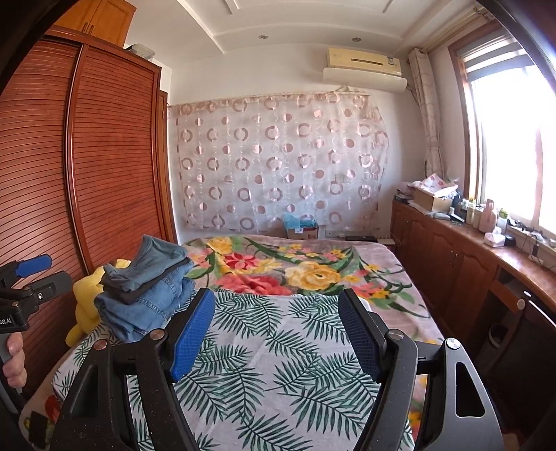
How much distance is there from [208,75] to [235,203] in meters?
1.537

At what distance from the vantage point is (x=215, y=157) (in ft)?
6.795

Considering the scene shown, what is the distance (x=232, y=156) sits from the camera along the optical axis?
2.055m

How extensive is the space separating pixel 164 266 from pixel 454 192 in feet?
6.506

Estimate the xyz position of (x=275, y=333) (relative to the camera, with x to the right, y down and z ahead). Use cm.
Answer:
(-0.1, 19.9, 41.4)

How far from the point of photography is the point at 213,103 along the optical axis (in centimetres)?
188.9

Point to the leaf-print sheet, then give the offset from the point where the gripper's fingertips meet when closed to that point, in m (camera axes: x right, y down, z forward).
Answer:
(264, 364), offset (-0.022, 0.193, 0.210)

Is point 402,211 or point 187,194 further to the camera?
point 187,194

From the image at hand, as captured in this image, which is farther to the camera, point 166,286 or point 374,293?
point 374,293

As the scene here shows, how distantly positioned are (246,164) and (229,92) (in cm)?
85.6

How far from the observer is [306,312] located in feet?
1.564

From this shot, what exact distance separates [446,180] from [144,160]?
243.6 cm

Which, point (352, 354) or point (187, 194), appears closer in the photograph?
point (352, 354)

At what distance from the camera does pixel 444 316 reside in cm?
104.7

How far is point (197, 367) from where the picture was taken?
32.0cm

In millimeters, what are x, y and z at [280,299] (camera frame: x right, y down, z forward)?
(12, 157, 525)

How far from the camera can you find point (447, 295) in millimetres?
1057

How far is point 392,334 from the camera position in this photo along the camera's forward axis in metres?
0.073
